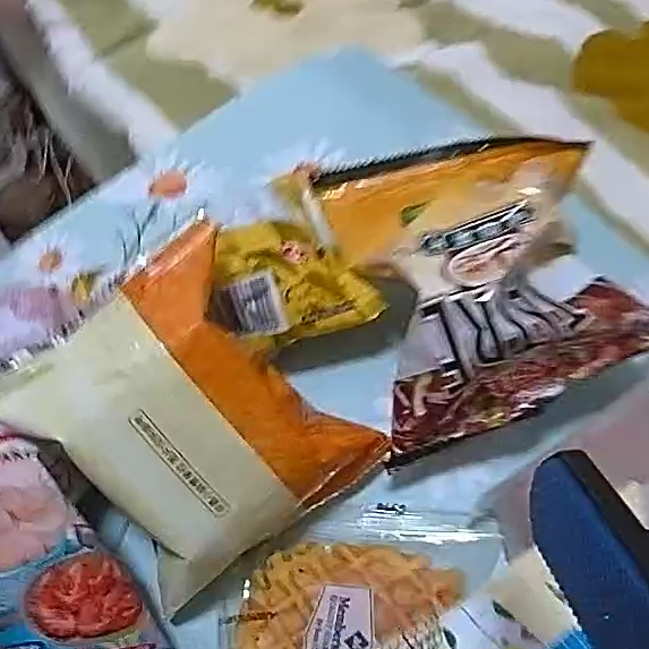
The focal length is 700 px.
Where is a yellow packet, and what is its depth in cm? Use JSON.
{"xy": [305, 283], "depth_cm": 27.2}
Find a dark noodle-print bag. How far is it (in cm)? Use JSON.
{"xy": [507, 324], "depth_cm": 22.1}
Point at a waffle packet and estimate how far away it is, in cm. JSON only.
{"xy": [338, 631], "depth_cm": 20.9}
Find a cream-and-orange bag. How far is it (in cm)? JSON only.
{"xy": [193, 428], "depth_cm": 21.0}
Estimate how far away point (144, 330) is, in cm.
21.8
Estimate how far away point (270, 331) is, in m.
0.27
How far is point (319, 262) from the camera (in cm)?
28.4
